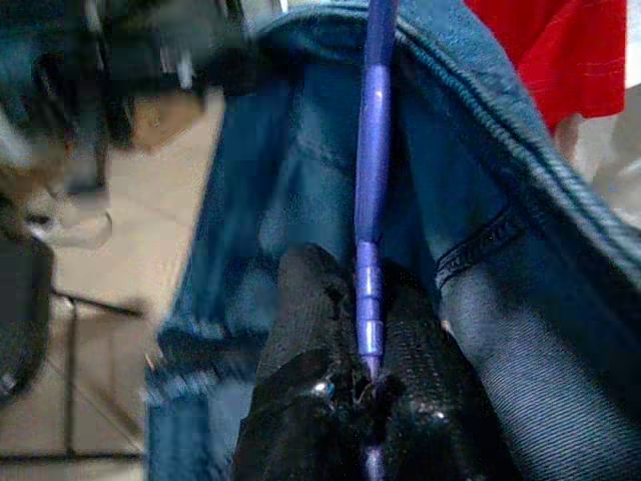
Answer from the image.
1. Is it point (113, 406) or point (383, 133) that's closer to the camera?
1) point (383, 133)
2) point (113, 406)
1
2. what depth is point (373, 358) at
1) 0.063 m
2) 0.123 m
1
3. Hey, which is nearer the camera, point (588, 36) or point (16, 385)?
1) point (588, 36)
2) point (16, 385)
1
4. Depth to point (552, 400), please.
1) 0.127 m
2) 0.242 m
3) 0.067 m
3
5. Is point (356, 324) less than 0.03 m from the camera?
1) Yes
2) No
2
